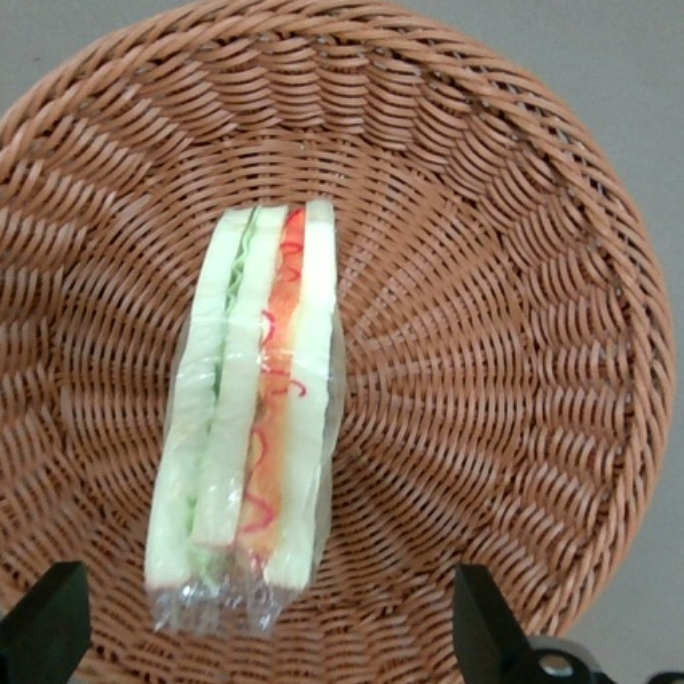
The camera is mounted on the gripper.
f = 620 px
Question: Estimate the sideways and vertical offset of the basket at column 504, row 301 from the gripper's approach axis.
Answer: 9.3 cm to the right, 6.5 cm up

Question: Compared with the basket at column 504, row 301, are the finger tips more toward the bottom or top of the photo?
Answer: bottom

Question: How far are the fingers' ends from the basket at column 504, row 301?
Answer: 16.8 cm

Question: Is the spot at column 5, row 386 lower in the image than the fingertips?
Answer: no

